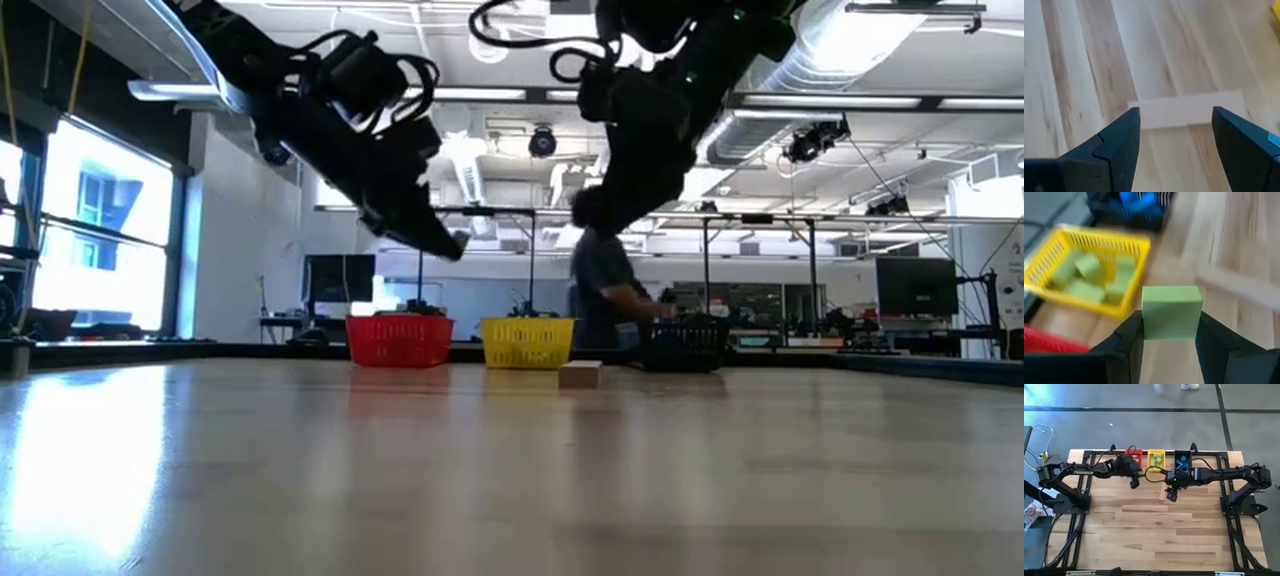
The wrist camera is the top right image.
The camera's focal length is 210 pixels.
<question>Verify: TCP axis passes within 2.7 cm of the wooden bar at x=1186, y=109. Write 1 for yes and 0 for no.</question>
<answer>0</answer>
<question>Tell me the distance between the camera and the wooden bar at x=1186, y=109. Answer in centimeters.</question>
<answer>23.3</answer>
